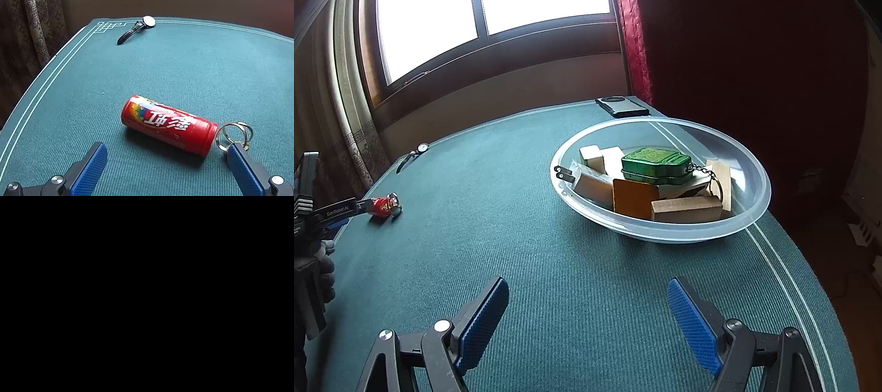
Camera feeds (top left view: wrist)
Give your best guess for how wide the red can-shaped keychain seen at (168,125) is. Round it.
3 centimeters.

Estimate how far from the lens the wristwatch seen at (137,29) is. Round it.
33 centimeters.

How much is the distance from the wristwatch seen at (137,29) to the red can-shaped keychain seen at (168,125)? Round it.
25 centimeters.

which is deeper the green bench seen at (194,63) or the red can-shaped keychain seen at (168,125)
The green bench.

